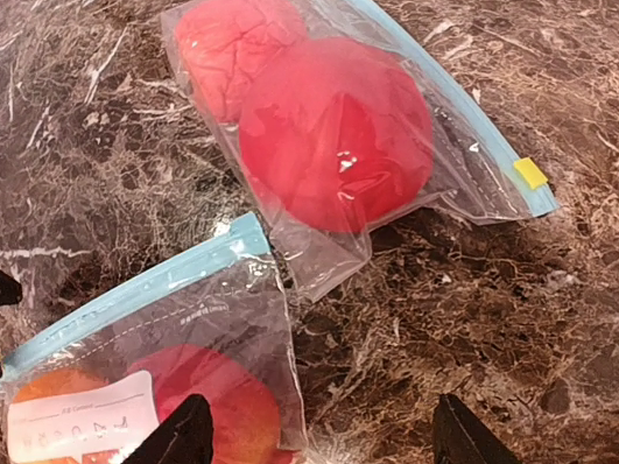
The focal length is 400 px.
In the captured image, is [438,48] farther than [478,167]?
Yes

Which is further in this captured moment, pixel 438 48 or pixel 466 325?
pixel 438 48

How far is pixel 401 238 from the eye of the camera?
182 millimetres

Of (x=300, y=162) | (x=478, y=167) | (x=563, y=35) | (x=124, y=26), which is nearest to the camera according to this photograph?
(x=300, y=162)

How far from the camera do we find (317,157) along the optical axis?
0.402 feet

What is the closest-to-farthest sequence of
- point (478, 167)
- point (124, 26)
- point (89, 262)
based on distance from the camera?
point (478, 167) < point (89, 262) < point (124, 26)

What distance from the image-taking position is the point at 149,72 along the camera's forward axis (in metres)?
0.246

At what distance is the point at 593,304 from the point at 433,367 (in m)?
0.083

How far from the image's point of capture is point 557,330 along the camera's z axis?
0.154 metres

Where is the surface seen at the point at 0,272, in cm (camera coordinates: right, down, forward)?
(-19.0, 2.7, 19.5)

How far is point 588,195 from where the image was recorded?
0.530 feet

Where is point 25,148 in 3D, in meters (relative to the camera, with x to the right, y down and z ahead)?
(-0.239, -0.067, 0.272)

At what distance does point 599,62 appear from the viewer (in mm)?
170

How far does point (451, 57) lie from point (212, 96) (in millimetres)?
128

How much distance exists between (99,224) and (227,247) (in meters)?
0.098

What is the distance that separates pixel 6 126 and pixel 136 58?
6.43 inches

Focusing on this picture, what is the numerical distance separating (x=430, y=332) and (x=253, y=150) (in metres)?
0.110

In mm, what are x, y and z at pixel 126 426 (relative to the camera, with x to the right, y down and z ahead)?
(-64, 68, 119)

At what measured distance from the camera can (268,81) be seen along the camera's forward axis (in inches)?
5.25

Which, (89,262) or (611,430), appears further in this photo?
(89,262)

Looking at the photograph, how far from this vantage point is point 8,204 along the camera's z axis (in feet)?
0.866

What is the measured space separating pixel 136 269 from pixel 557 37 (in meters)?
0.278

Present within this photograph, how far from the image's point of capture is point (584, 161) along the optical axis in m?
0.165
